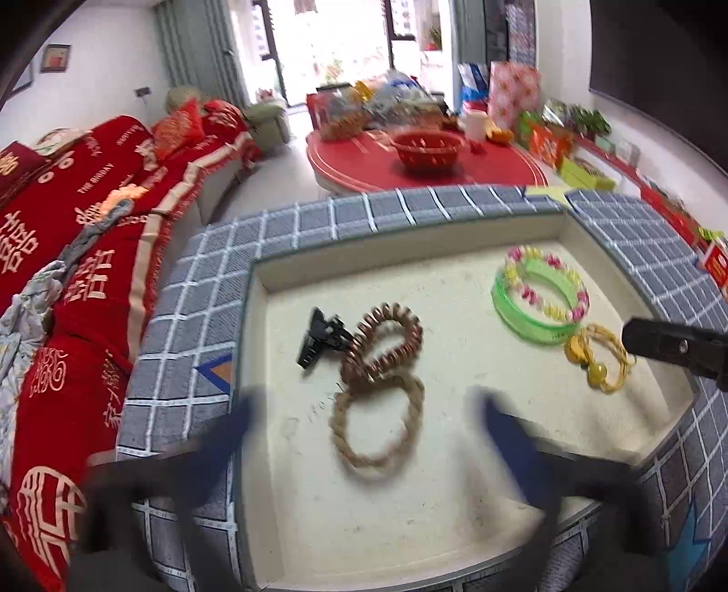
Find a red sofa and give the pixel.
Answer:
[83, 318]

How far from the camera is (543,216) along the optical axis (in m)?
0.210

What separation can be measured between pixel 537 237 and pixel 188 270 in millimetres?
356

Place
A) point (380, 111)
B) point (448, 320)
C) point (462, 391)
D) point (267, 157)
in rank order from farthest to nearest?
point (267, 157) → point (380, 111) → point (448, 320) → point (462, 391)

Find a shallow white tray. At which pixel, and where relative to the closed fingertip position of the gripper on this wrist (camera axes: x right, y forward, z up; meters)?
(291, 524), offset (-0.039, -0.018, -0.077)

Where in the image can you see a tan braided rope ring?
[378,428]

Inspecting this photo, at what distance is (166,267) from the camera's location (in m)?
0.769

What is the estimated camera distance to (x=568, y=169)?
135.7 centimetres

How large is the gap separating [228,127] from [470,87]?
2.321 metres

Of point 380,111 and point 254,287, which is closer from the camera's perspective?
point 254,287

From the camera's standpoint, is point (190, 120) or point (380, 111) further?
point (190, 120)

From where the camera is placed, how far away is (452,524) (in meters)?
0.105

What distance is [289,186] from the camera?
161.8 cm

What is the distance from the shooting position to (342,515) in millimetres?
115

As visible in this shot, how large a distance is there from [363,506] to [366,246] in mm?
171

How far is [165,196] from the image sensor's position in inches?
31.85

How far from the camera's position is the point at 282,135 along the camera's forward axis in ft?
6.149

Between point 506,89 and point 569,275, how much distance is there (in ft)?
7.972

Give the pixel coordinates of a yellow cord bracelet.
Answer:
(601, 360)

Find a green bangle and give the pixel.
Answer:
(530, 322)

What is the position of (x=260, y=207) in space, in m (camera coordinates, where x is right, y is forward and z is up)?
(-0.625, 1.473, 0.606)

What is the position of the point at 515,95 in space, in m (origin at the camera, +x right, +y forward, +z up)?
(1.218, 1.555, 1.773)

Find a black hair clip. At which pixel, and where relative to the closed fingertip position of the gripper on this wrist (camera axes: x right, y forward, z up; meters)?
(319, 337), offset (-0.028, 0.033, 0.019)
